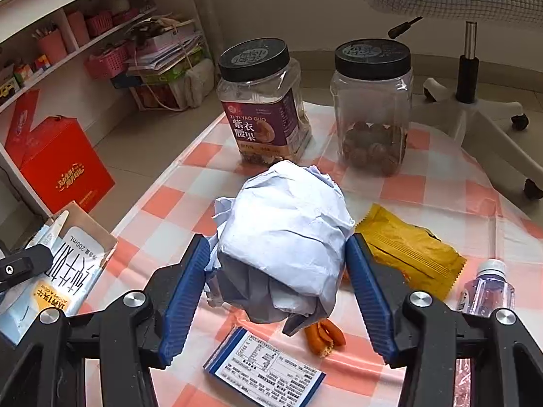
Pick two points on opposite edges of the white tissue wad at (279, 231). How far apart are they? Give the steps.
Physical span ≈ 6.6 cm
Opposite edges: (256, 322), (297, 165)
Span in the image = √((297 − 256)² + (322 − 165)²) = 162 px
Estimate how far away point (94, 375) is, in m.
0.24
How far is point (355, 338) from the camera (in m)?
0.24
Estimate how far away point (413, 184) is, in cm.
36.7
